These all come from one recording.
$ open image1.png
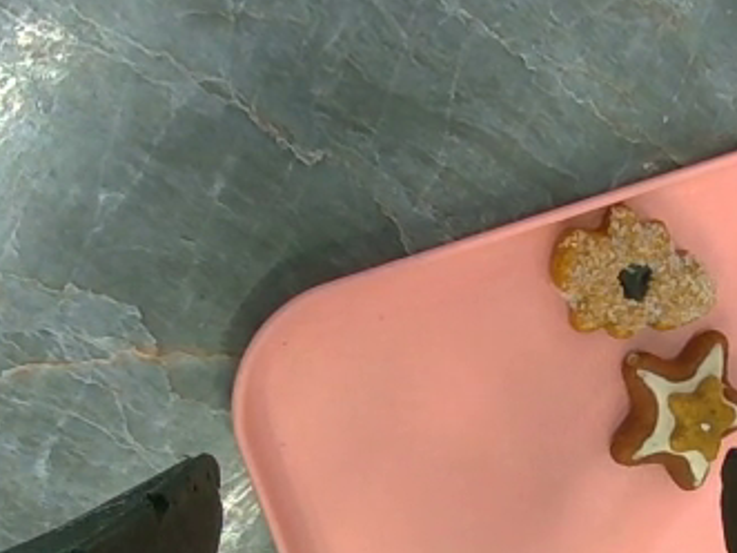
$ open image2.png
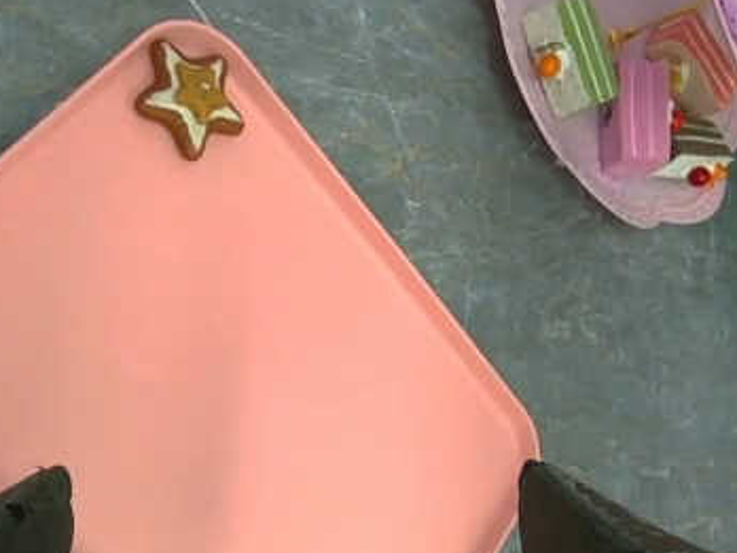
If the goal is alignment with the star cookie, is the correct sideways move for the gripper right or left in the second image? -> left
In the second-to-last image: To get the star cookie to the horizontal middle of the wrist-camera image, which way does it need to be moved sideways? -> left
